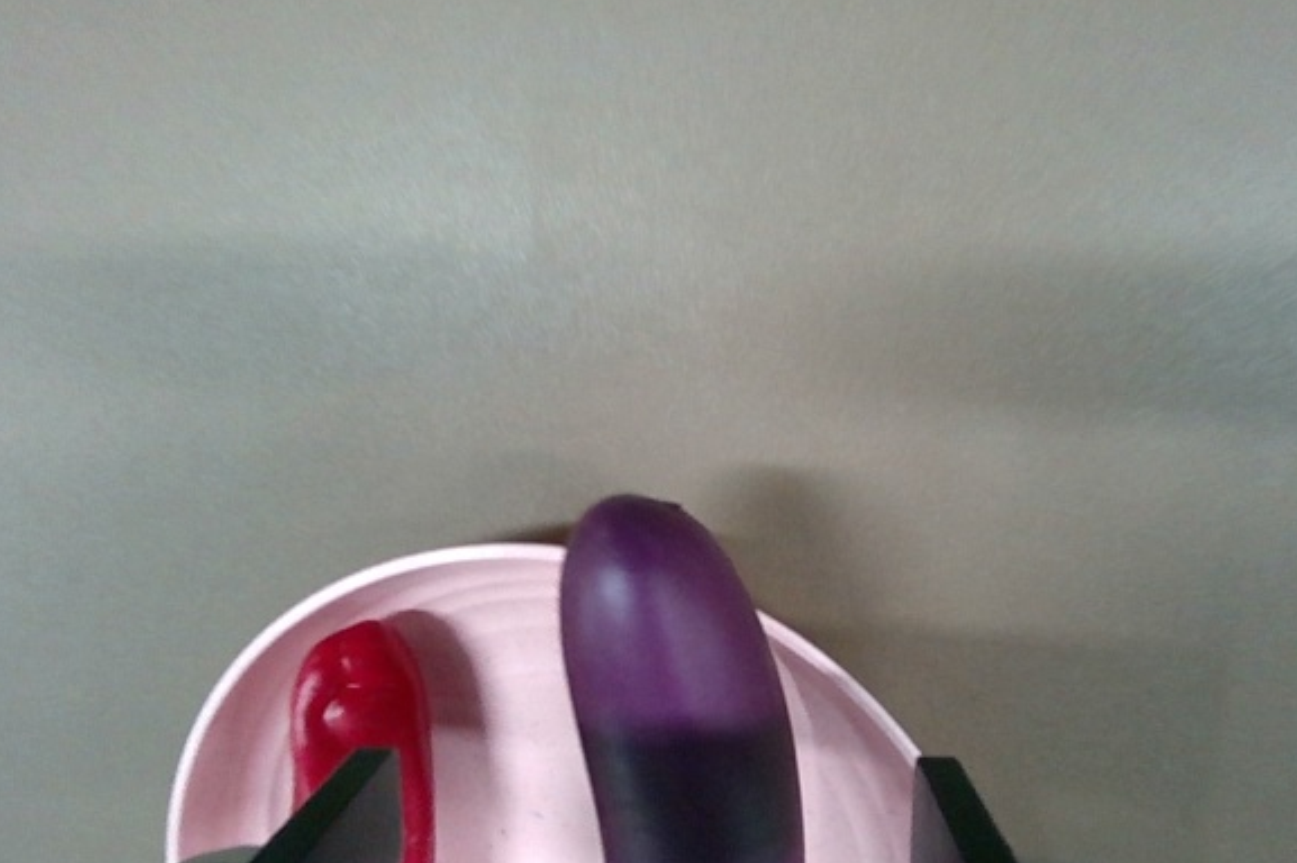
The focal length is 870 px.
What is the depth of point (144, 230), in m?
0.21
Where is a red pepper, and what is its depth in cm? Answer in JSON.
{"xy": [369, 715], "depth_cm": 18.8}
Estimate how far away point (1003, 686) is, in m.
0.19
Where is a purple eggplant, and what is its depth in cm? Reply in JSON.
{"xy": [686, 758], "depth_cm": 13.9}
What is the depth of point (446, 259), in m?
0.20
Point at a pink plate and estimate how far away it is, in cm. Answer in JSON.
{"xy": [518, 825], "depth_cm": 21.8}
